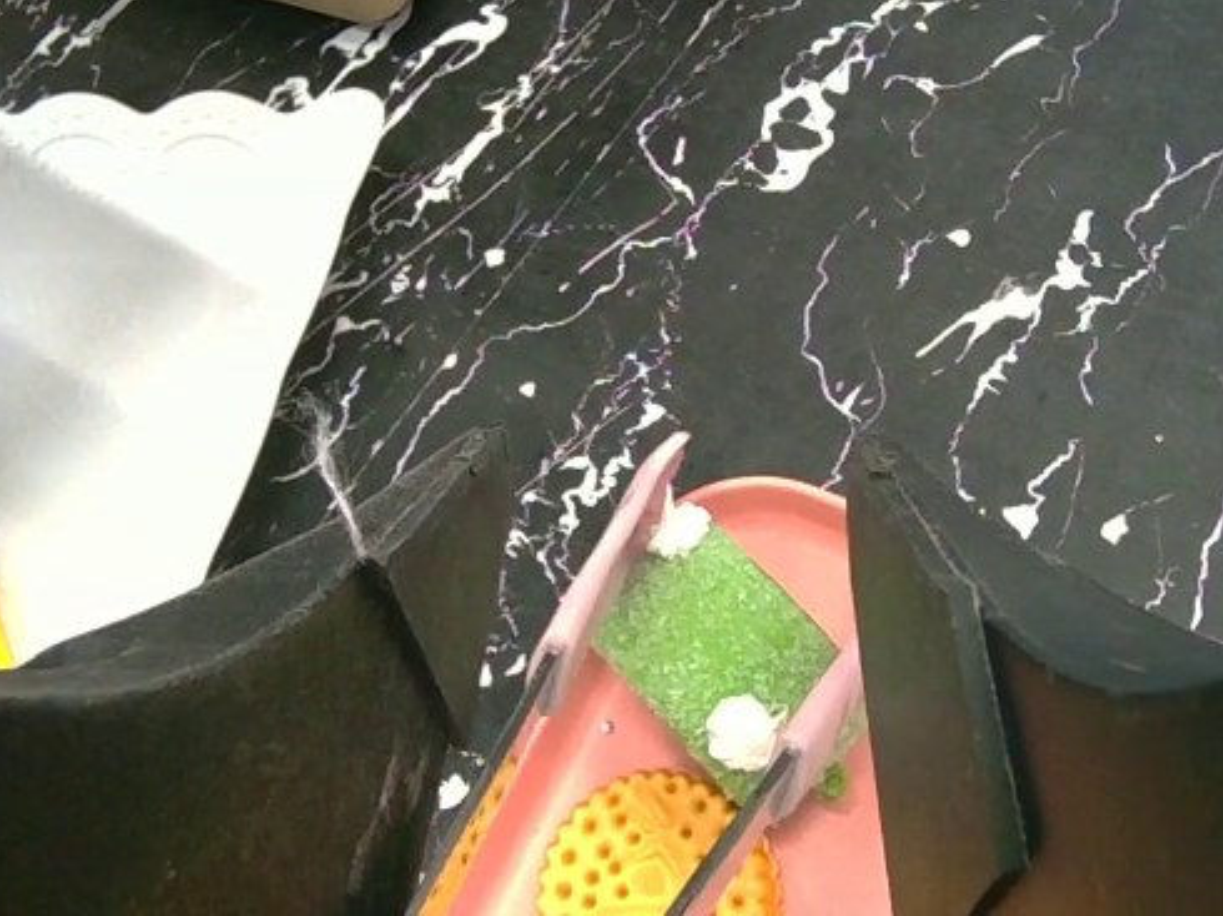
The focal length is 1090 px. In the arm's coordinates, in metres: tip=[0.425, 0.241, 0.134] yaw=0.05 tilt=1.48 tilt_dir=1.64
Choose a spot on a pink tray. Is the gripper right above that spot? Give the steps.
Pink tray: pixel (605, 740)
Spot straight below the gripper: (770, 656)
Offset right in the picture: about -0.040 m
Offset up in the picture: about -0.009 m
Picture right, in the arm's axes = (cos(yaw), sin(yaw)) = (cos(0.05), sin(0.05)) = (0.999, 0.050)
Picture up, in the arm's axes = (-sin(yaw), cos(yaw)) = (-0.050, 0.999)
Move = offset right * picture right + offset up * picture up = -0.040 * (0.999, 0.050) + (-0.009) * (-0.050, 0.999) = (-0.040, -0.011) m
Target = tip + move = (0.425, 0.241) + (-0.040, -0.011) = (0.385, 0.230) m
Distance to move = sqrt((-0.040)^2 + (-0.011)^2) = 0.041 m
Lined up (within 0.02 m)? 0.041 >= 0.02, so no
